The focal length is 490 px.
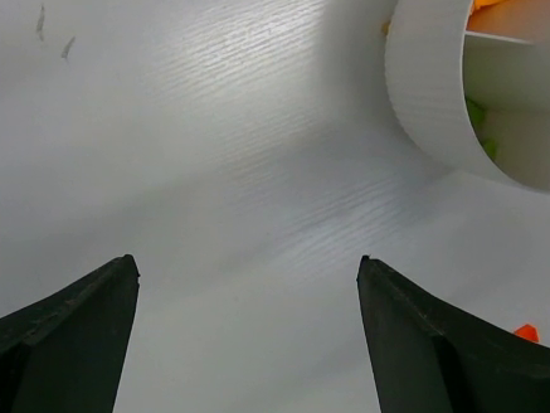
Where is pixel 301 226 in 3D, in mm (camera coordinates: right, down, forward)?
(17, 13, 329)

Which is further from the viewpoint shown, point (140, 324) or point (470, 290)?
point (470, 290)

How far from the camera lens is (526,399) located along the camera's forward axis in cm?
5.4

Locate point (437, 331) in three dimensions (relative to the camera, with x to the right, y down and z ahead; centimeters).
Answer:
(2.9, 2.2, 8.7)

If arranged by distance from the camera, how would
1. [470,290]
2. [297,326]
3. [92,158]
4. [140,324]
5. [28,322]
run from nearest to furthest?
[28,322], [92,158], [140,324], [297,326], [470,290]

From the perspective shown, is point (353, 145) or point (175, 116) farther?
point (353, 145)

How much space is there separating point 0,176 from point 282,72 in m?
0.171

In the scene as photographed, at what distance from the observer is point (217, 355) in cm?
33.4

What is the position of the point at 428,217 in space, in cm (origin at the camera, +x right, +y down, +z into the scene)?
(11.1, 0.8, 35.8)

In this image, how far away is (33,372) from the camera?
8.5cm

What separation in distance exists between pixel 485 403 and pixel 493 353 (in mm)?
12

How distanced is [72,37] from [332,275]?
0.220 m

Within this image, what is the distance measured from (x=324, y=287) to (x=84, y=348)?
0.252 metres

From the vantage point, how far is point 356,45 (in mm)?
309

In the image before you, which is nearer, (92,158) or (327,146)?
(92,158)

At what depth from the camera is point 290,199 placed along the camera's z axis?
322mm

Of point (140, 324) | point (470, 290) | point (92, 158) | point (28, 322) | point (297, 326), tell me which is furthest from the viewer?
point (470, 290)

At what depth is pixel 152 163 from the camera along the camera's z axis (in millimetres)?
289

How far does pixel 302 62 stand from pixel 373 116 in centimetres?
6.0

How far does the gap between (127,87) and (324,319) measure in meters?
0.204

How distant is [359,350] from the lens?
1.214ft

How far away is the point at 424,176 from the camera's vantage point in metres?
0.349

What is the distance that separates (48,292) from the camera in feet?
0.949
